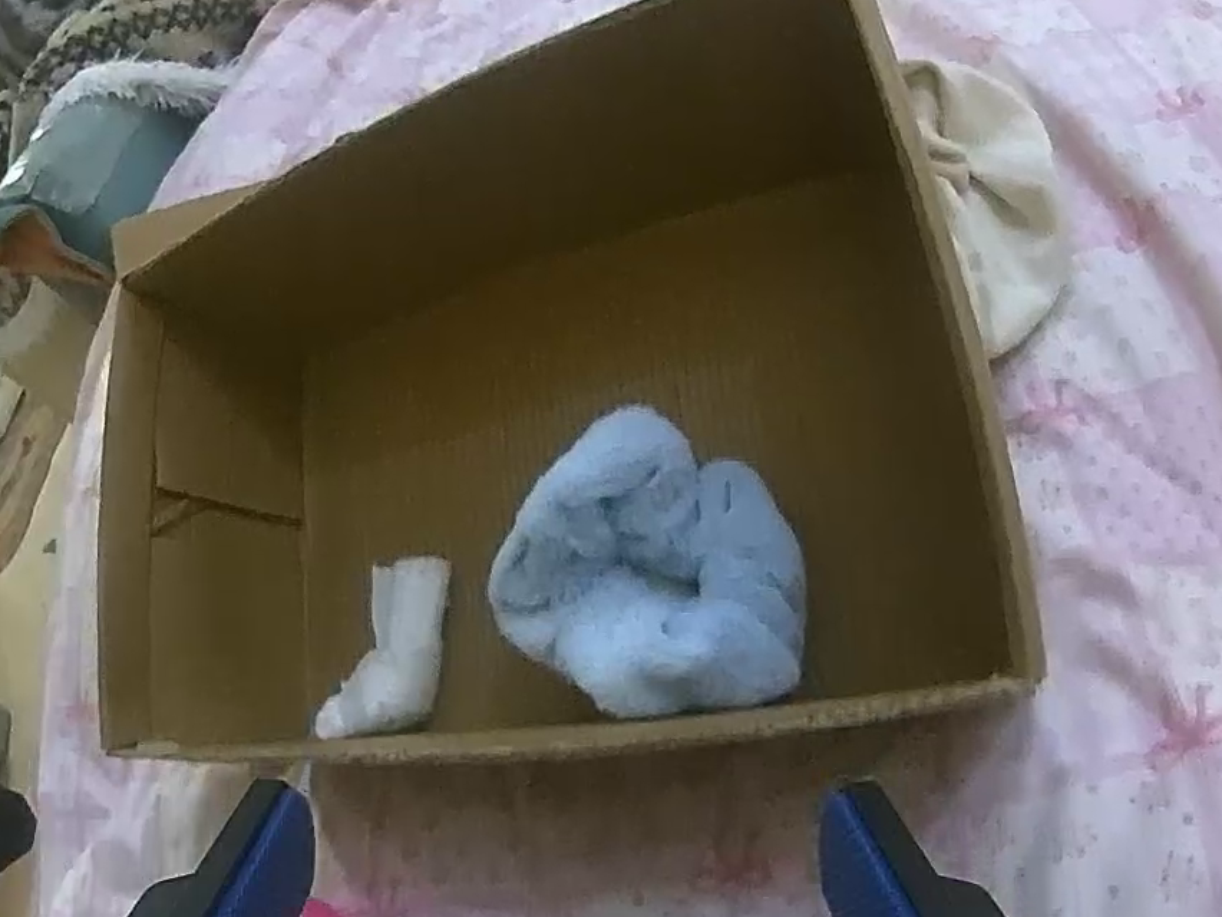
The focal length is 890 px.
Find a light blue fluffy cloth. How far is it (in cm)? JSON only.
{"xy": [653, 589], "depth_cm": 24.7}
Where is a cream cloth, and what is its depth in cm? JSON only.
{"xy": [997, 208], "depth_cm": 28.0}
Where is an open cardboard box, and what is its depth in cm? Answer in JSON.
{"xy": [954, 323], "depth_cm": 15.8}
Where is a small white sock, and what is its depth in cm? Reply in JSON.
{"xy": [395, 653], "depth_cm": 31.6}
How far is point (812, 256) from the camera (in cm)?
27.4
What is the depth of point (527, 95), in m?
0.230
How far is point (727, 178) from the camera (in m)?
0.278
